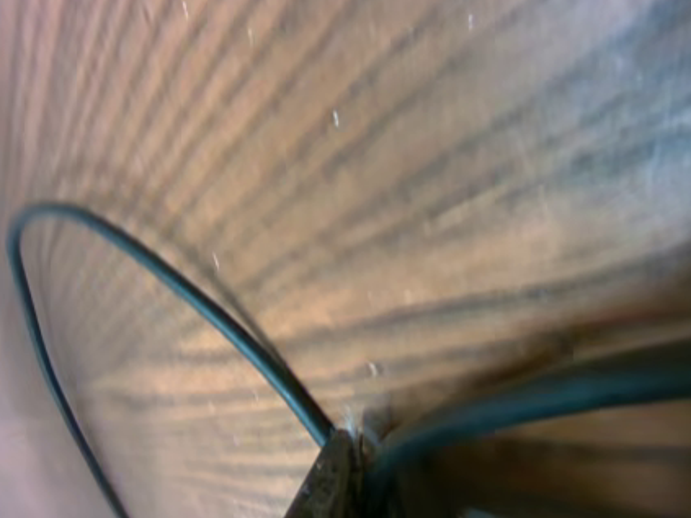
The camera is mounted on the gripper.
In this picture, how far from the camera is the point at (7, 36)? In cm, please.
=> 16.8
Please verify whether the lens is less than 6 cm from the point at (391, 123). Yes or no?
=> no
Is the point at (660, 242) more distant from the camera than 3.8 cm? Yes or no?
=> yes
